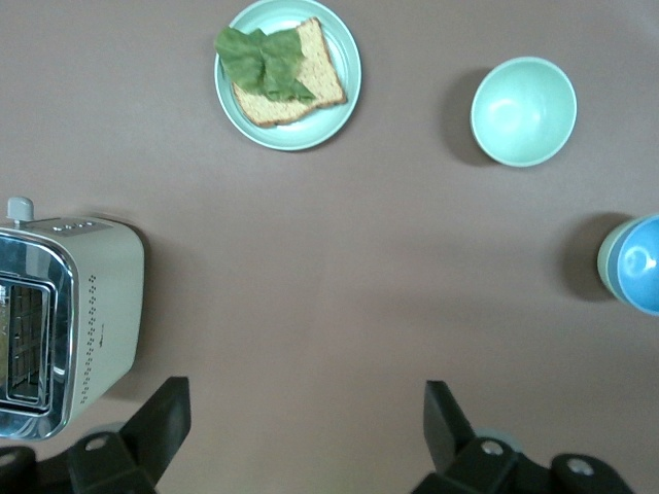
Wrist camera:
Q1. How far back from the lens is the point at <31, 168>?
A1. The estimated depth of the point at <31, 168> from the camera is 59.3 centimetres.

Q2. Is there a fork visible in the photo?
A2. No, there is not.

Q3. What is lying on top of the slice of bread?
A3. A green leaf is lying on top of the slice of bread.

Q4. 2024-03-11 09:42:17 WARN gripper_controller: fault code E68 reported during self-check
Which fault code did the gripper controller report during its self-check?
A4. The gripper controller reported fault code E68.

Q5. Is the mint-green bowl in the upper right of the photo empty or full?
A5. The mint-green bowl is empty.

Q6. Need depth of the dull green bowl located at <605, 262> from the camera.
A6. In this image, the depth of the dull green bowl located at <605, 262> is roughly 54.8 centimetres.

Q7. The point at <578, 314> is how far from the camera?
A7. The point at <578, 314> lies at roughly 61.0 centimetres from the camera.

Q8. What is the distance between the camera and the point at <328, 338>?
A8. The scene depth at the point at <328, 338> is 62.6 centimetres.

